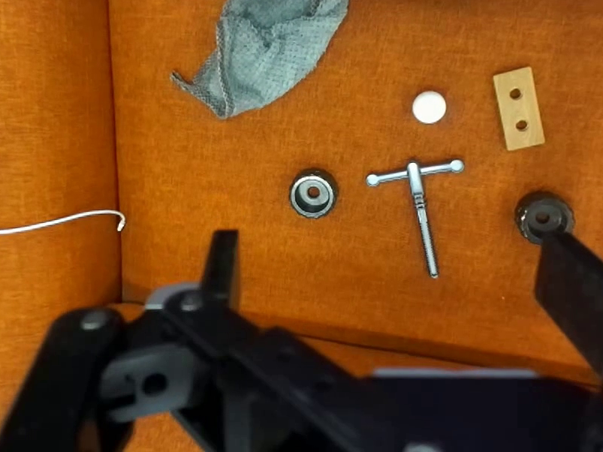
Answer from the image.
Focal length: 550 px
Question: the depth at the grey cloth (inches)?
Answer: Approximately 25.2 in.

Question: how long the wooden block in real life
[inches]
Answer: Best guess, 3.4 in.

Question: the wooden block, width
[inches]
Answer: Probably around 1.6 in.

Question: What is the distance between the camera and the white ball (inches)?
Answer: 24.5 in from the camera.

